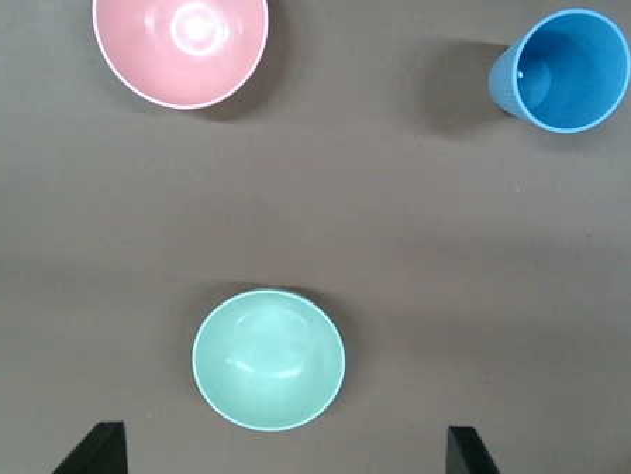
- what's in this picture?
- a pink bowl, a pale green bowl and a blue cup sit on a plain grey-brown surface, with two dark gripper tips at the bottom edge.
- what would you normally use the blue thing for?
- holding drinks
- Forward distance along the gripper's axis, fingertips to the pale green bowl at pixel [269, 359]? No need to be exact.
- Approx. 36 cm
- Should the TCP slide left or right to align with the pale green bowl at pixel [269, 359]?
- Left
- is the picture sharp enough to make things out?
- yes, it's fairly clear, with soft shadows and a few bright reflections.
